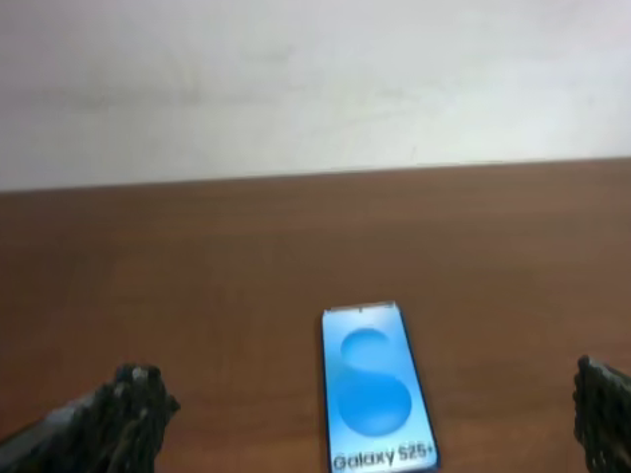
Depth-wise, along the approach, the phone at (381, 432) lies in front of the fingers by 14 centimeters.
